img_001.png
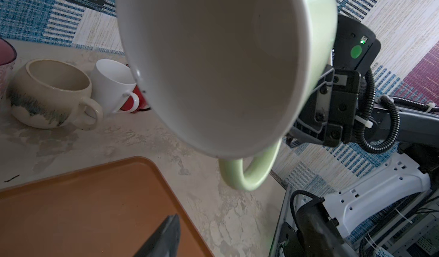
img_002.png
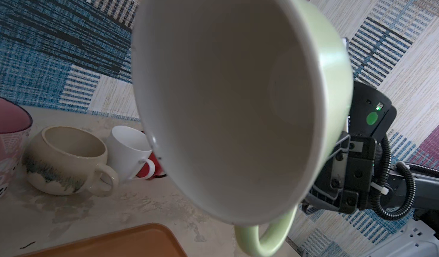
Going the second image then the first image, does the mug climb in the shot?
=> Yes
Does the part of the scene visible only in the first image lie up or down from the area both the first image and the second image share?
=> Down
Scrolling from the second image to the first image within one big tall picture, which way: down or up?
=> Down
